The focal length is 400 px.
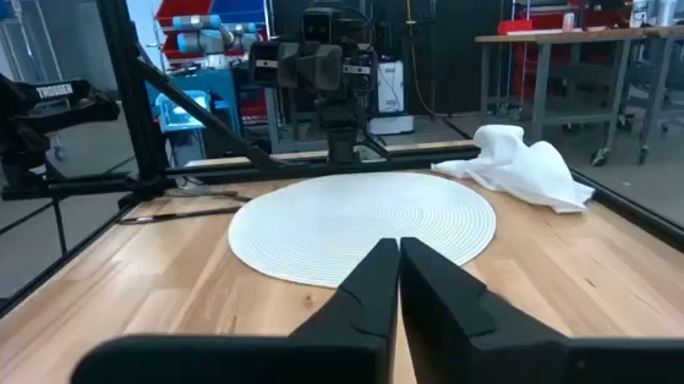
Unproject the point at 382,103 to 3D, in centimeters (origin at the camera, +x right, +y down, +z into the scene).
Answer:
(45.1, -98.1, 435.2)

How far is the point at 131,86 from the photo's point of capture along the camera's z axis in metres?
0.70

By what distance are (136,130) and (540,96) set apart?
2.88 metres

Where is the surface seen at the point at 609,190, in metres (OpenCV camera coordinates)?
(0.395, -0.003, 0.562)

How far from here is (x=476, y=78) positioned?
4449 millimetres

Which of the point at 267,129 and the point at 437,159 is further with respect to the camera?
the point at 267,129

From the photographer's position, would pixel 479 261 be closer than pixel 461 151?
Yes

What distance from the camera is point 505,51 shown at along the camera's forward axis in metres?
4.08

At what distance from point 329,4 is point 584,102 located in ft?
11.41

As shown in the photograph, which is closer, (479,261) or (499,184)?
(479,261)

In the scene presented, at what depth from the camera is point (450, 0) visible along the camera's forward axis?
13.858ft

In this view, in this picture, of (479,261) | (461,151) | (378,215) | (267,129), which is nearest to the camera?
(479,261)

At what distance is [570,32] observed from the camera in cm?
264.1

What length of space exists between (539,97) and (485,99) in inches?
46.96

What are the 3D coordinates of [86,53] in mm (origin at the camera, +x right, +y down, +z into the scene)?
(-2733, -1488, 4301)

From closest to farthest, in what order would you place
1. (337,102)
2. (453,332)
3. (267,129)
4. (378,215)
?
1. (453,332)
2. (378,215)
3. (337,102)
4. (267,129)

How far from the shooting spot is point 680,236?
1.400ft

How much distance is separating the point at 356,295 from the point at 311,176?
27.46 inches

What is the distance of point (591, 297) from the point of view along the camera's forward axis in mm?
367

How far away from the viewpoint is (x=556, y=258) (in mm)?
433

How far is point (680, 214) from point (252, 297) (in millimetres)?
2654

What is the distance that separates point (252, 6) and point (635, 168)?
3.63m

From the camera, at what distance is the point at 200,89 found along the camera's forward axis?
2456 millimetres
